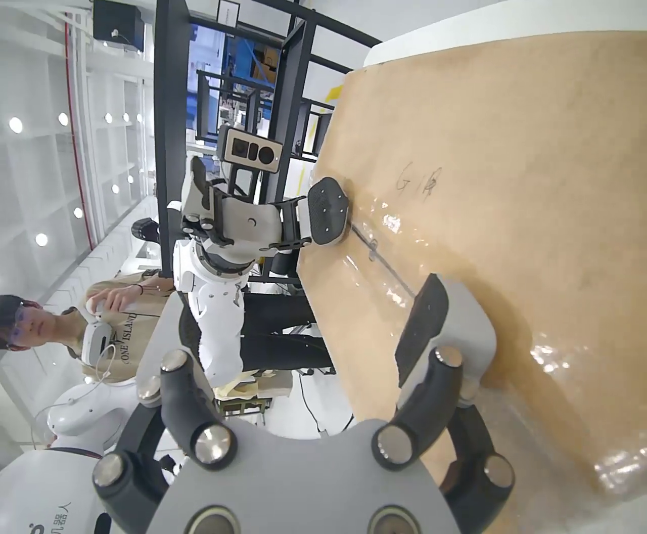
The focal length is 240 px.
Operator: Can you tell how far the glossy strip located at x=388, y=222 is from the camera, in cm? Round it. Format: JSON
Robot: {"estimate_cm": 16}
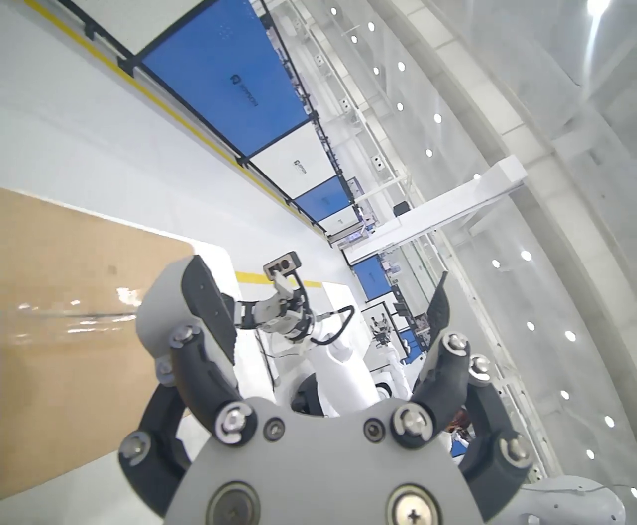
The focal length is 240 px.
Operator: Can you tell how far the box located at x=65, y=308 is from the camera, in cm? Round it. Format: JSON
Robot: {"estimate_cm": 19}
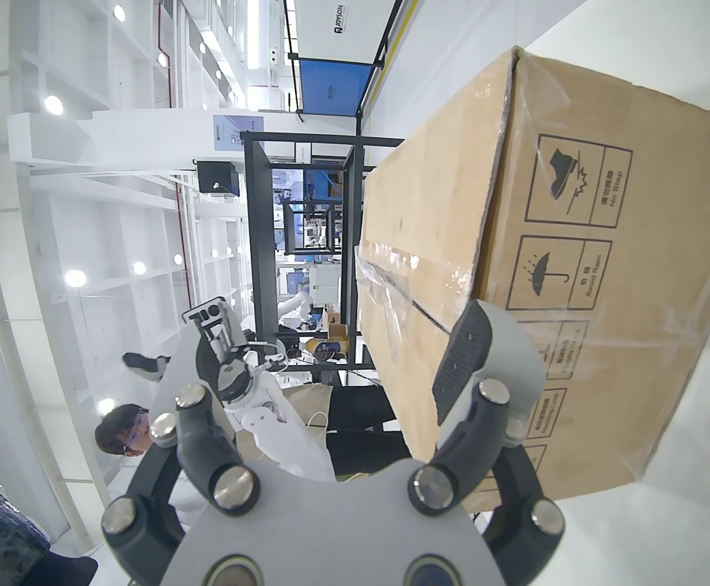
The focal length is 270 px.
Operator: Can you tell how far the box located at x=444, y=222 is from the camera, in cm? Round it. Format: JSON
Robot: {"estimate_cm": 15}
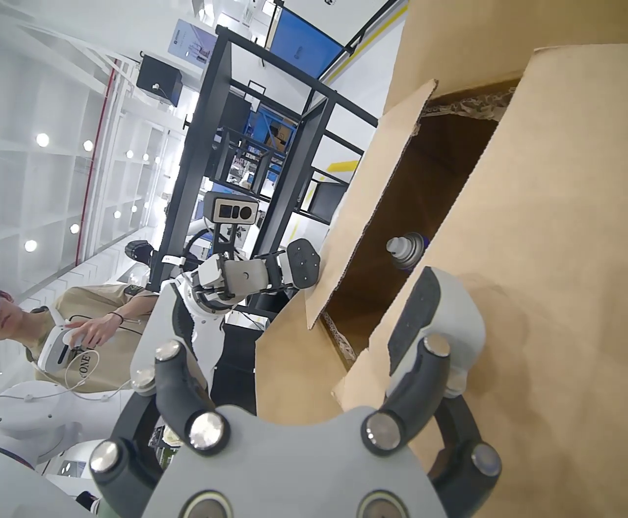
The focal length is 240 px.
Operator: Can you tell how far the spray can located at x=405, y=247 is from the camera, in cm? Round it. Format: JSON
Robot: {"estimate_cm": 24}
